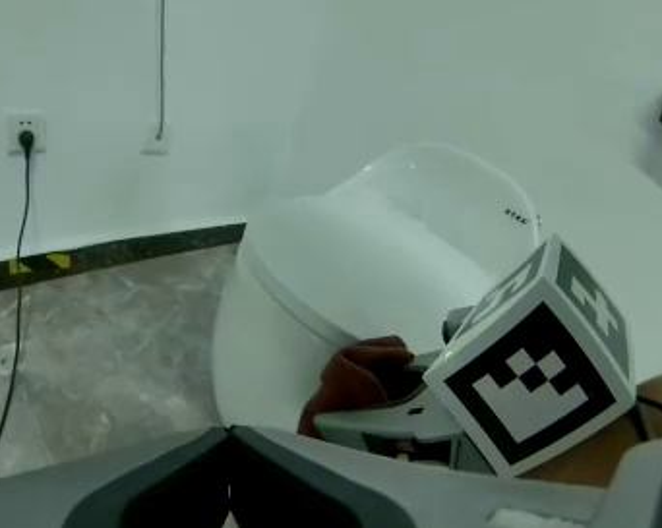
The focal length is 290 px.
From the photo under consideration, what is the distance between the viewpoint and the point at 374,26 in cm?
89.8

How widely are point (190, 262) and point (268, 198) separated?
438 millimetres

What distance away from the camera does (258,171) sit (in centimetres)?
106.8

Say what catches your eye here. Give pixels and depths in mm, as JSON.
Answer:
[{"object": "wall socket", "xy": [24, 134], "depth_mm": 369}, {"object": "cloth", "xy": [359, 372], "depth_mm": 210}, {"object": "toilet", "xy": [368, 265], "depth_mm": 374}]

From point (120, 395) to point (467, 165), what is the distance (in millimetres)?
873

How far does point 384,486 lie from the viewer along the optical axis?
6.7 cm

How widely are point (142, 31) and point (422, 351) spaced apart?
83.4 cm

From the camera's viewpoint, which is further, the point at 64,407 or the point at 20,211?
the point at 20,211

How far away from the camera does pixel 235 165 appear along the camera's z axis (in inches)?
37.65

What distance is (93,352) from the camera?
48.7 cm

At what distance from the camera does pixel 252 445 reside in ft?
0.270

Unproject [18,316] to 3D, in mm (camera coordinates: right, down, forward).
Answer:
(-718, 122, 421)

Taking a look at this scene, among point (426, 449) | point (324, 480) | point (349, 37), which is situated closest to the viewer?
point (324, 480)

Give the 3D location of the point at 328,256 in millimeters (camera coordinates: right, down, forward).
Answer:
(-3, -9, 351)

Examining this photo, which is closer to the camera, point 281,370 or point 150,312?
point 281,370

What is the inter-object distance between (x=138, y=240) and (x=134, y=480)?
896mm

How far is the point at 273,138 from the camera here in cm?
104.3

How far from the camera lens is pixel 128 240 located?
72.7cm
